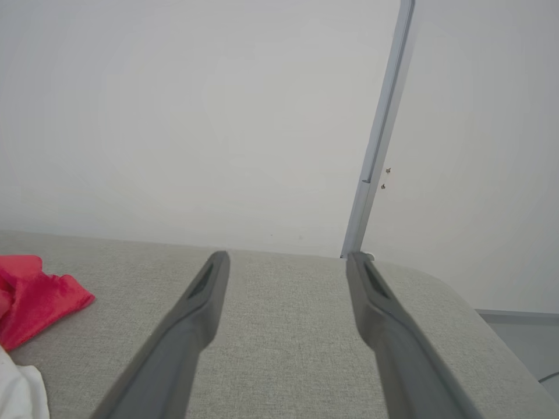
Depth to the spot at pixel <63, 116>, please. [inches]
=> 20.3 in
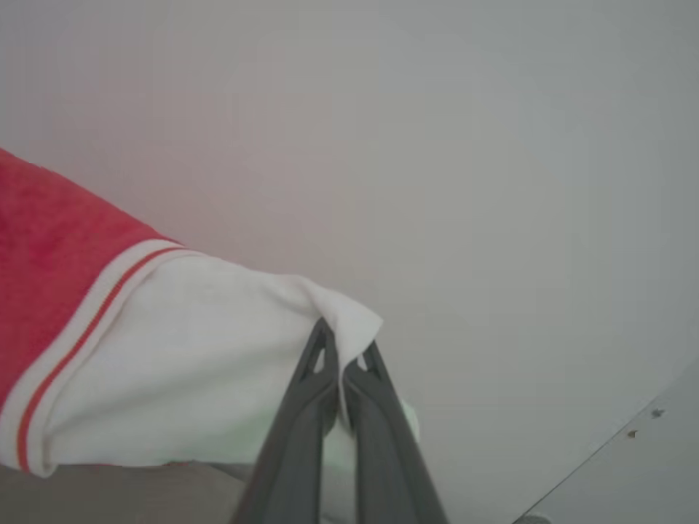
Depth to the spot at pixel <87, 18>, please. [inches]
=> 10.2 in
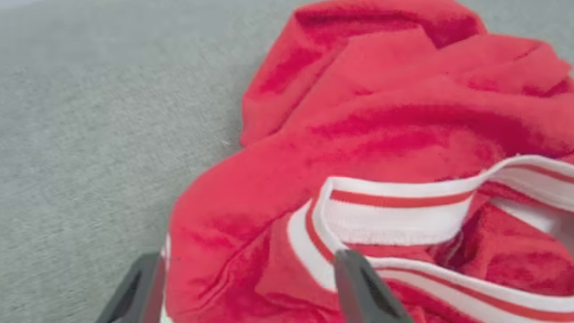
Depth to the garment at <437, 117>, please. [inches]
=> 6.7 in
